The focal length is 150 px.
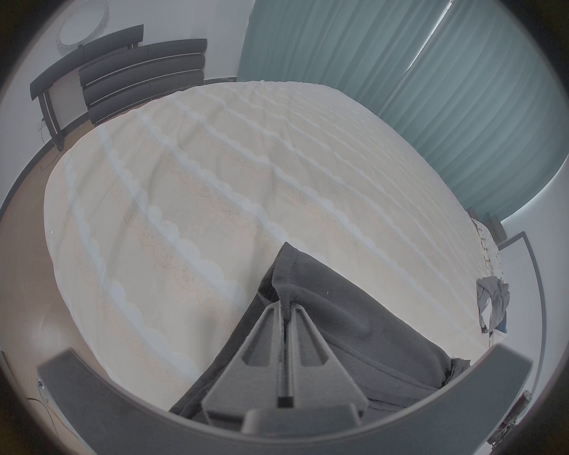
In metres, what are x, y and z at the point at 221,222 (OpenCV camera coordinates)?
(-0.062, -0.006, 0.148)

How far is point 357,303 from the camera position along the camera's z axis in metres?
0.144

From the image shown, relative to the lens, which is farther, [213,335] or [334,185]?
[334,185]

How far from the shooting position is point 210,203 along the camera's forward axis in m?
0.154

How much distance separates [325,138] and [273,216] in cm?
25.5

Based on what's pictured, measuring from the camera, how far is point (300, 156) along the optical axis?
0.241 metres

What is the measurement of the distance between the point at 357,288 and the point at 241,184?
17.8cm

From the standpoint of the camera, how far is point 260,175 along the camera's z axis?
190 millimetres

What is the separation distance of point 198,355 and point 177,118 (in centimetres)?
32.0

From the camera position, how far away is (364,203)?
24.0 cm

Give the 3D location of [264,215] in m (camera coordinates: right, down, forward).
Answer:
(-0.020, -0.013, 0.165)

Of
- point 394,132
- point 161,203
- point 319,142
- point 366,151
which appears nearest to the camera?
point 161,203

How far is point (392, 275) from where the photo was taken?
191mm

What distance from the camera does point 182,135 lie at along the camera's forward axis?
0.601 ft

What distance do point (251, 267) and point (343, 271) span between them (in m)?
0.105

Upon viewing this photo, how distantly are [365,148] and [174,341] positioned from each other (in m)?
0.515

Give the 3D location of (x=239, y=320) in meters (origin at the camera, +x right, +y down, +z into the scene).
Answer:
(-0.036, 0.076, 0.111)

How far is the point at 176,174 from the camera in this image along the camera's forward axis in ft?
0.506

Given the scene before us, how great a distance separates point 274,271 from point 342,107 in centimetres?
75.2

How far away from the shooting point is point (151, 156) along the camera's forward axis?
14.9 cm

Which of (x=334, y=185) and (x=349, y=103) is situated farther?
(x=349, y=103)

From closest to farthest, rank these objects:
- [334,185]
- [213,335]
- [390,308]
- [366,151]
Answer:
[213,335] < [390,308] < [334,185] < [366,151]

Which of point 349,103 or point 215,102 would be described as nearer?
point 215,102
